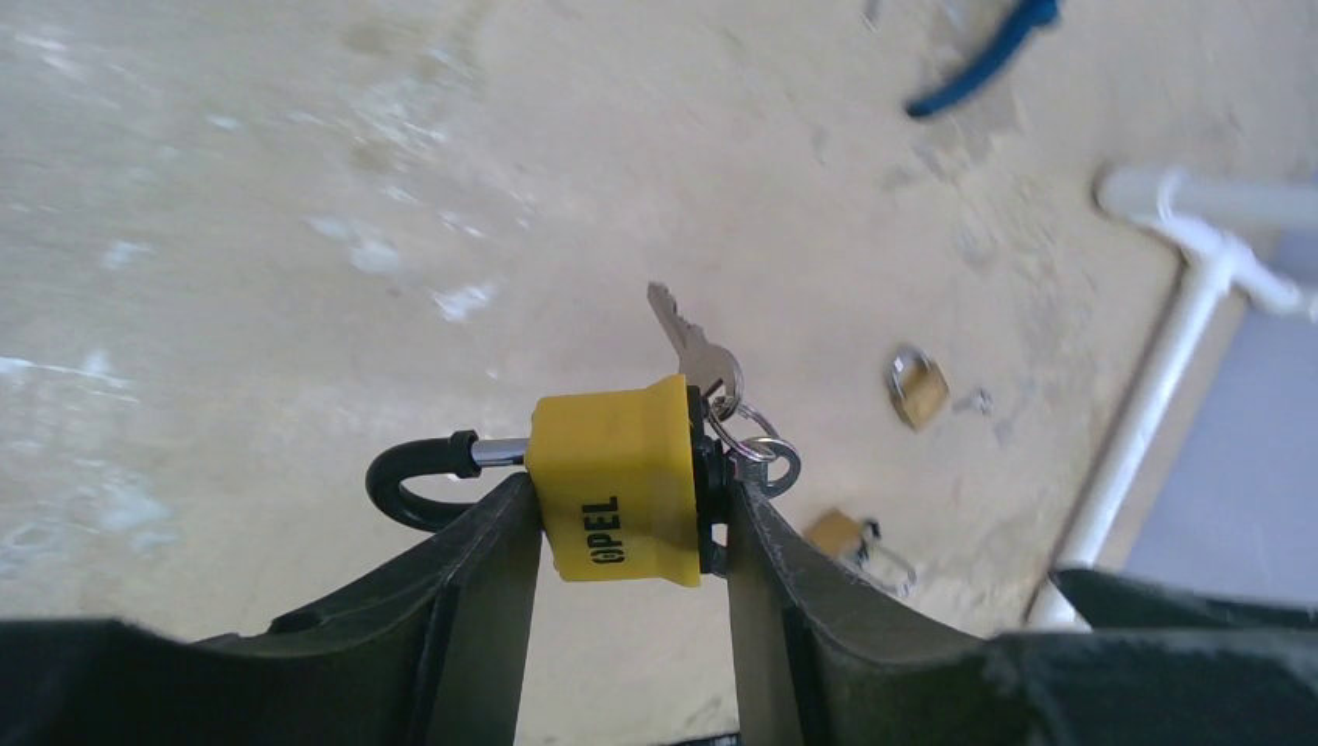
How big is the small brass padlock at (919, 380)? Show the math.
Real span ≈ 3.9 cm
Endpoints: (894, 406), (937, 363)
Apparent span = √((937 − 894)² + (406 − 363)²) = 61 px
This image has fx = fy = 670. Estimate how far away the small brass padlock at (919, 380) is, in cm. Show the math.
Distance from the camera = focal length × real span ÷ apparent span = 670 × 3.9 ÷ 61 = 42.8 cm
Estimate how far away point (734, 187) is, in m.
0.315
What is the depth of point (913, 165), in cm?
37.2
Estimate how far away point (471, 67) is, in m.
0.241
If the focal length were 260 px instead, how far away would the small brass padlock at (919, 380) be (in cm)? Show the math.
Distance from the camera = focal length × real span ÷ apparent span = 260 × 3.9 ÷ 61 = 16.6 cm
